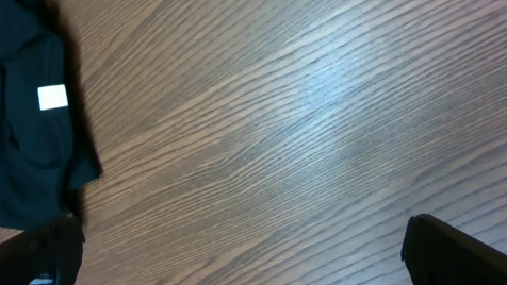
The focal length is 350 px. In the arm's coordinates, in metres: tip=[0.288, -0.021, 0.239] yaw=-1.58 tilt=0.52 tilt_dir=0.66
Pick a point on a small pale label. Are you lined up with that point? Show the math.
Small pale label: pixel (52, 99)
Going straight down, the gripper lands at: (330, 134)
Gap right in the image: about -0.334 m
Gap up in the image: about 0.030 m
Image right, in the arm's axes = (cos(yaw), sin(yaw)) = (cos(-1.58), sin(-1.58)) = (-0.009, -1.000)
Image up, in the arm's axes = (-sin(yaw), cos(yaw)) = (1.000, -0.009)
Move = gap right * image right + gap up * image up = -0.334 * (-0.009, -1.000) + 0.030 * (1.000, -0.009) = (0.033, 0.334) m
Target = tip + move = (0.288, -0.021) + (0.033, 0.334) = (0.321, 0.313) m
Distance to move = sqrt(0.033^2 + 0.334^2) = 0.336 m
Lined up (within 0.02 m)? 0.336 >= 0.02, so no
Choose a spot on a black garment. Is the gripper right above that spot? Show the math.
Black garment: pixel (36, 160)
Going straight down, the gripper lands at: (330, 134)
Gap right in the image: about -0.352 m
Gap up in the image: about -0.045 m
Image right, in the arm's axes = (cos(yaw), sin(yaw)) = (cos(-1.58), sin(-1.58)) = (-0.009, -1.000)
Image up, in the arm's axes = (-sin(yaw), cos(yaw)) = (1.000, -0.009)
Move = gap right * image right + gap up * image up = -0.352 * (-0.009, -1.000) + (-0.045) * (1.000, -0.009) = (-0.042, 0.352) m
Target = tip + move = (0.288, -0.021) + (-0.042, 0.352) = (0.246, 0.331) m
Distance to move = sqrt((-0.042)^2 + 0.352^2) = 0.354 m
Lined up (within 0.02 m)? 0.354 >= 0.02, so no
